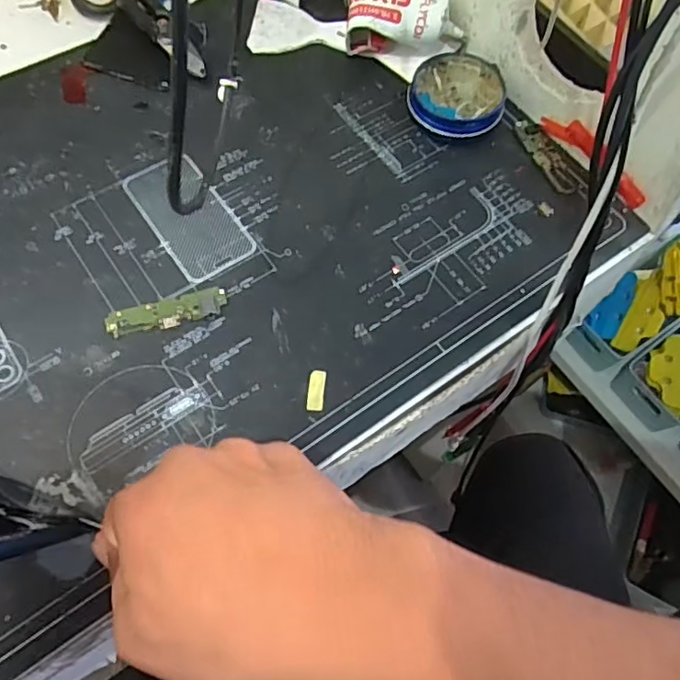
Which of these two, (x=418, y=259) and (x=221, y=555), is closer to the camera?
(x=221, y=555)

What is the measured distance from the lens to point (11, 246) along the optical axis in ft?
1.122

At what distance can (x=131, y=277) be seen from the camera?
0.338 m

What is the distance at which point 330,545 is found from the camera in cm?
20.0

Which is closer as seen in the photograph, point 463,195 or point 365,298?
point 365,298

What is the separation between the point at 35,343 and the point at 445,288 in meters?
0.232

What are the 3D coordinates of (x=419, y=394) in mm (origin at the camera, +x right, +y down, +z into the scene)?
(43, 30, 319)

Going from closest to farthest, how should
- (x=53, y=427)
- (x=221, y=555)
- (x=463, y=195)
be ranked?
(x=221, y=555)
(x=53, y=427)
(x=463, y=195)

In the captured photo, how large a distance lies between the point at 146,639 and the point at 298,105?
33.6cm

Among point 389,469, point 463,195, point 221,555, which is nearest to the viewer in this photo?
point 221,555

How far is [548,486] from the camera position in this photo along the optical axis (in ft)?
1.889

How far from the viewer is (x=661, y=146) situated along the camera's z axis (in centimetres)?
34.1

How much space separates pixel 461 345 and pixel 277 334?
4.11 inches

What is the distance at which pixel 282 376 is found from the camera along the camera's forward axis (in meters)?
0.318

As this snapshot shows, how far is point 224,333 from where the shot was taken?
1.069ft

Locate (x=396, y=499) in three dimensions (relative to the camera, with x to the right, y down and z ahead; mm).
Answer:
(105, 296, 1083)

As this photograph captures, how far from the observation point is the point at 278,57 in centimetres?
42.0

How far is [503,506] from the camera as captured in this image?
23.00 inches

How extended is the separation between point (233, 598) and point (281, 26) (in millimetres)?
397

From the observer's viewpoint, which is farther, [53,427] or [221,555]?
[53,427]

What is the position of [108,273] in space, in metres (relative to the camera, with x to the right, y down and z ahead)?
(-0.134, -0.039, 0.338)

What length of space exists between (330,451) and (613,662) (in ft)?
0.512

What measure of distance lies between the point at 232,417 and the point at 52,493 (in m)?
0.093
